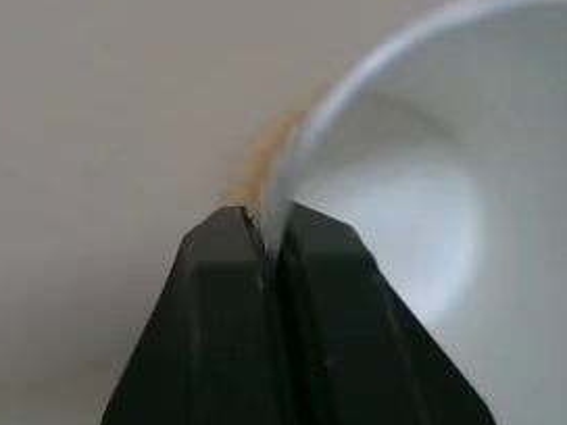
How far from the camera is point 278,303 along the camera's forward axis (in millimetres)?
77

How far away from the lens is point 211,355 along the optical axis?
6.5 cm

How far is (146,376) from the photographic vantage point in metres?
0.066

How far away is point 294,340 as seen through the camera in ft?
0.238

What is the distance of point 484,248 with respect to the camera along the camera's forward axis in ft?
0.474

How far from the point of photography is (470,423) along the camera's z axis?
66 mm

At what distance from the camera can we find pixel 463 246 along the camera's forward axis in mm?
146

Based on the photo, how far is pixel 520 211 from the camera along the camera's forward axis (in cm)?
13.8

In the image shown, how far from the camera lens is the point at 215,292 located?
7.1cm

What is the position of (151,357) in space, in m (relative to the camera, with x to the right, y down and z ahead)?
(-0.011, 0.012, 0.067)
